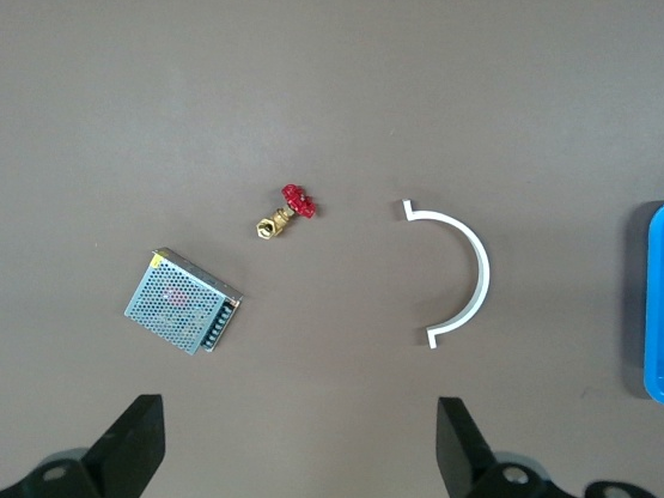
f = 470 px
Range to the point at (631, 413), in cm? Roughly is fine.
Roughly 63 centimetres
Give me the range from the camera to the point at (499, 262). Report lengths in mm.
Roughly 612 millimetres
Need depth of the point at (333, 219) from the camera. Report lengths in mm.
Roughly 619 millimetres
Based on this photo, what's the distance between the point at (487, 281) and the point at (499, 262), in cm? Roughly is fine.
Roughly 4 centimetres
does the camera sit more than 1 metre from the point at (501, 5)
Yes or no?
No
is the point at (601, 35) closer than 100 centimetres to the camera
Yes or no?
Yes
